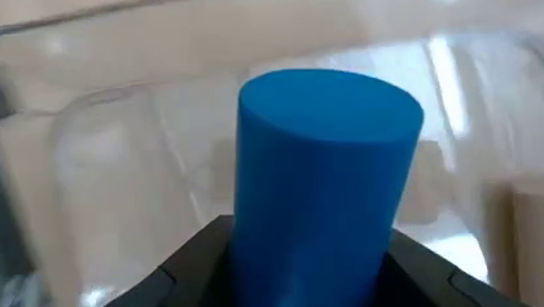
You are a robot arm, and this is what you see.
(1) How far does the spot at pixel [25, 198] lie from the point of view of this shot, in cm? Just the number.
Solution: 20.5
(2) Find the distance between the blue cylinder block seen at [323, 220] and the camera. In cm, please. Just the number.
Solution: 6.7
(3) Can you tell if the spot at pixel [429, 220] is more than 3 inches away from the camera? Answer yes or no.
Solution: Yes
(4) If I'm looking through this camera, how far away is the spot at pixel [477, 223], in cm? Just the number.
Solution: 18.3
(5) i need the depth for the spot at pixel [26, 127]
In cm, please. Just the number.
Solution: 20.1
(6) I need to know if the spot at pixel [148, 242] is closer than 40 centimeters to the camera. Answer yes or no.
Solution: Yes
